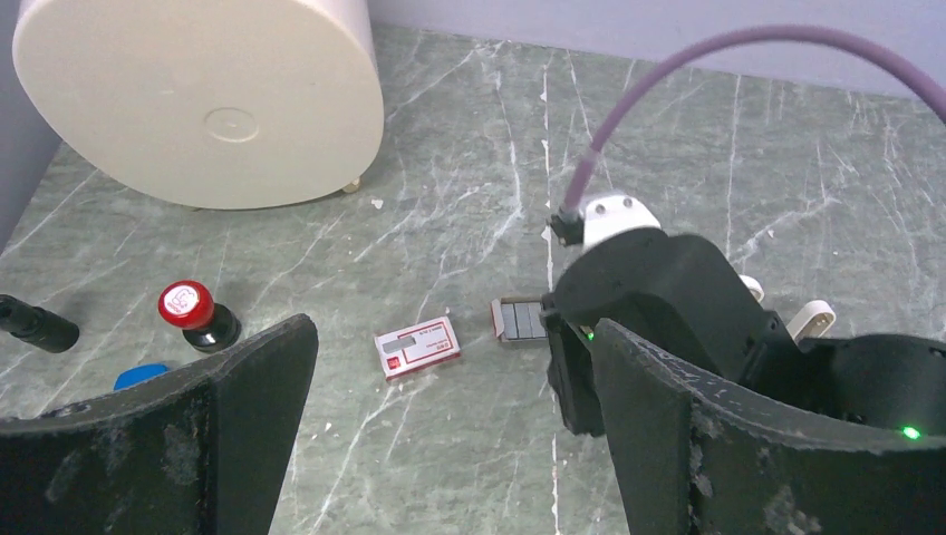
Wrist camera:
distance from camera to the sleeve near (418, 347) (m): 0.421
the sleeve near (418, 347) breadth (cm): 3.6
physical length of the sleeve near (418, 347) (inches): 2.6
